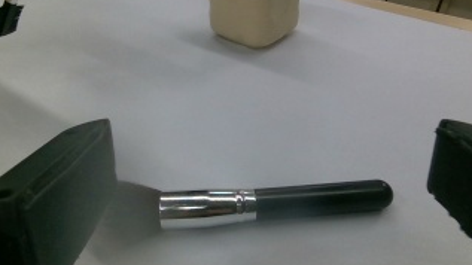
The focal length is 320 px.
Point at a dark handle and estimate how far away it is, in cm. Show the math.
Location: (364, 195)
Opposite edges: (258, 204), (392, 194)
Size in pixels = sqrt((392 - 258)^2 + (204 - 194)^2) = 134 px
Physical size ≈ 7.5 cm
Distance from the camera = focal length * physical size / size in pixels = 320 * 7.5 / 134 = 17.9 cm
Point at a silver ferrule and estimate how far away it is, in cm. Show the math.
Location: (195, 209)
Opposite edges: (159, 211), (254, 205)
Size in pixels = sqrt((254 - 159)^2 + (211 - 205)^2) = 95 px
Physical size ≈ 5.0 cm
Distance from the camera = focal length * physical size / size in pixels = 320 * 5.0 / 95 = 16.8 cm
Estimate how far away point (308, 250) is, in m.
0.168
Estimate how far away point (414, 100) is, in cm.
27.1
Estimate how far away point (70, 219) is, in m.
0.066
